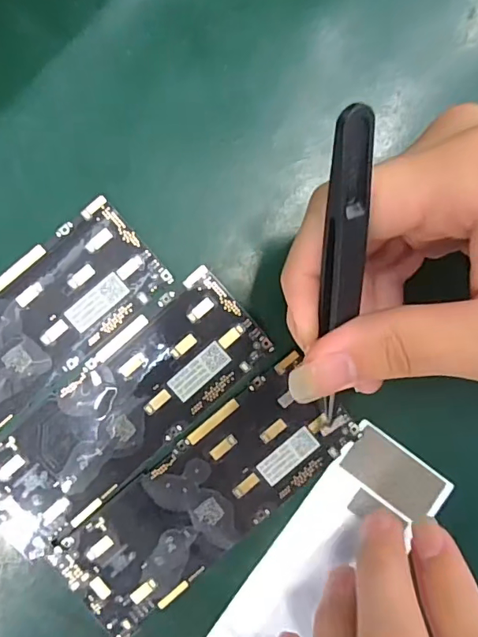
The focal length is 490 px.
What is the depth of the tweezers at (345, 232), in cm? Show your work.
Edge pixels: (355, 102), (339, 325)
Actual size across the view ≈ 6.7 cm
Size in pixels = √((355 - 339)² + (325 - 102)²) = 224 px
Distance from the camera = focal length · actual size / size in pixels = 490 · 6.7 / 224 = 14.7 cm
